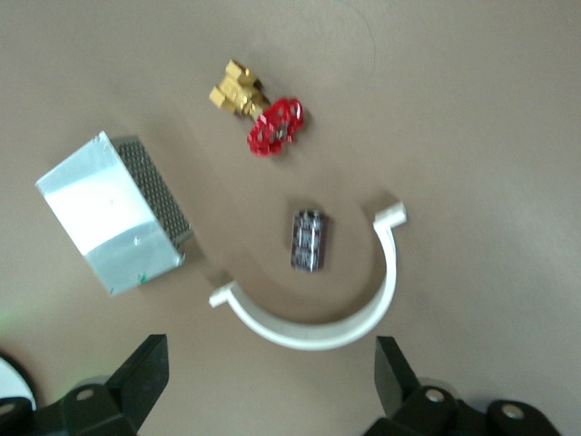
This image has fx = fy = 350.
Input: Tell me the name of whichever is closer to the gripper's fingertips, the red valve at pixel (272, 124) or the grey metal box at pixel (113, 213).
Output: the red valve
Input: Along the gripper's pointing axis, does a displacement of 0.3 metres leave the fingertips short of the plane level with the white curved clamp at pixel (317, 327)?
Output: no
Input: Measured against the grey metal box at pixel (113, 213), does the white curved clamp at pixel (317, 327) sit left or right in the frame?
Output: right
